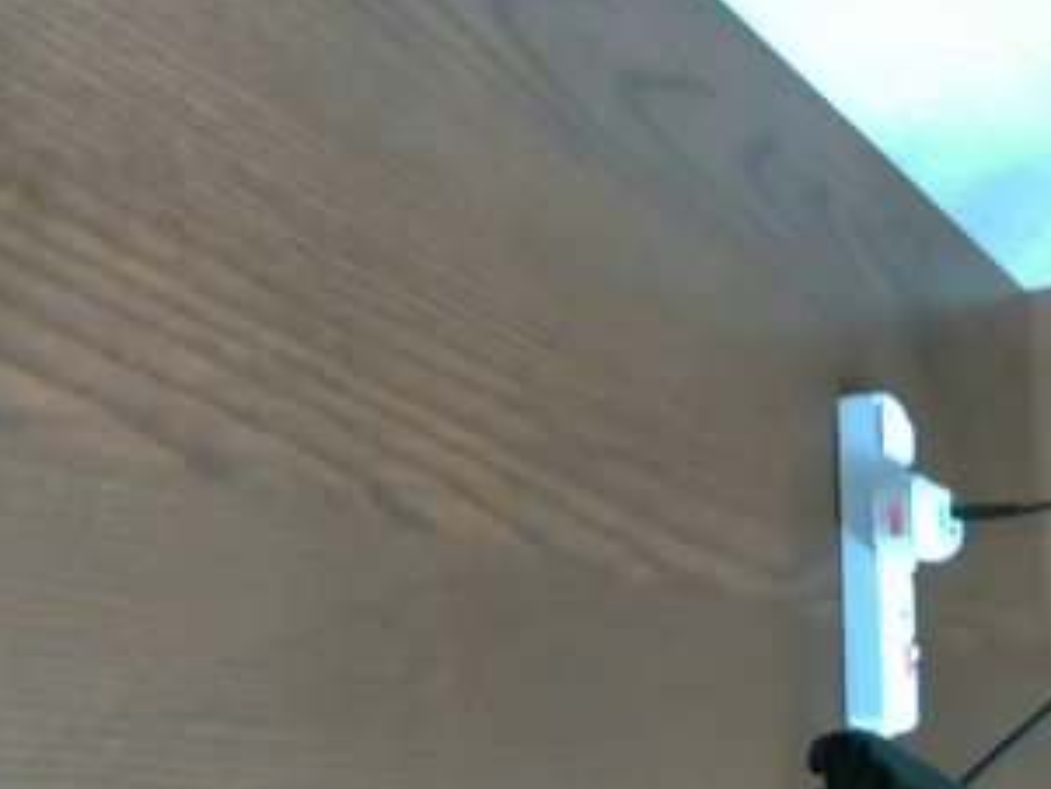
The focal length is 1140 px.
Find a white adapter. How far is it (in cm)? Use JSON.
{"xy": [895, 507], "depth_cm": 67.2}
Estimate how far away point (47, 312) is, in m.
0.33
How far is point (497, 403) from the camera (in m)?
0.47
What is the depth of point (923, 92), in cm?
77.2
